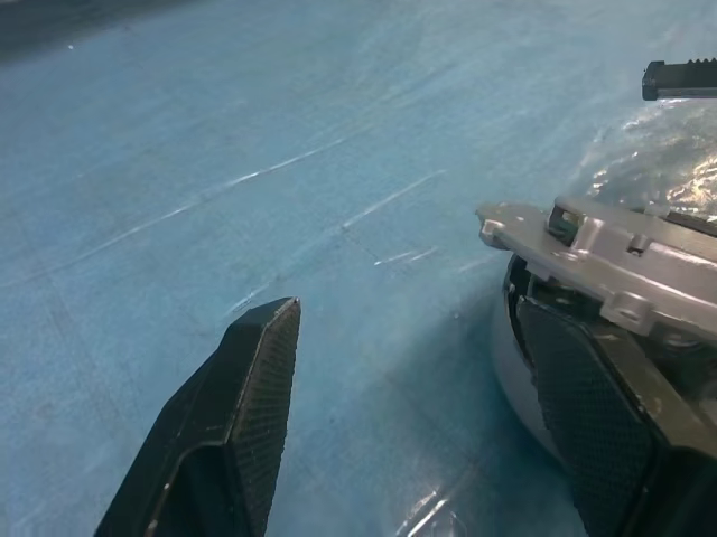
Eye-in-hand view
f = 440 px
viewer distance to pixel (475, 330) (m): 0.167
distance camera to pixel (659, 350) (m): 0.087
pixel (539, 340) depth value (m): 0.094
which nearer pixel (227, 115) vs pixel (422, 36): pixel (227, 115)
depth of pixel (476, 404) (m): 0.149
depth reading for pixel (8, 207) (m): 0.244
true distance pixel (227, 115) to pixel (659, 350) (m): 0.266
